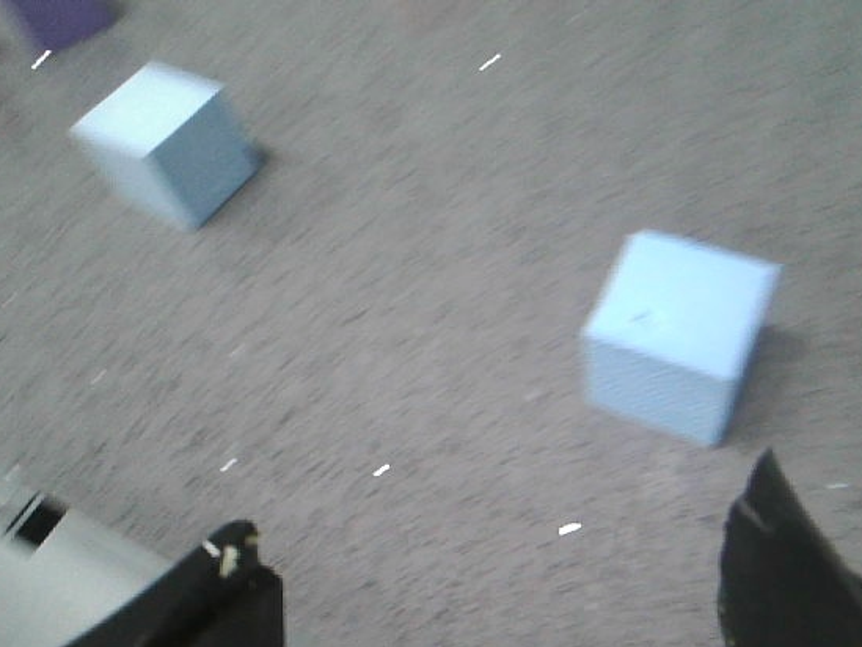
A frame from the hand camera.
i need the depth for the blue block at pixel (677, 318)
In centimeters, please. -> 31.1 cm, roughly.
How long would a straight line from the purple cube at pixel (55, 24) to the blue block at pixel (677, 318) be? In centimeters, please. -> ~51.0 cm
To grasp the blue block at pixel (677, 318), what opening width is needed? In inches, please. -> About 2.4 in.
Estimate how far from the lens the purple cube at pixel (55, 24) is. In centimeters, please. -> It's about 56.1 cm away.
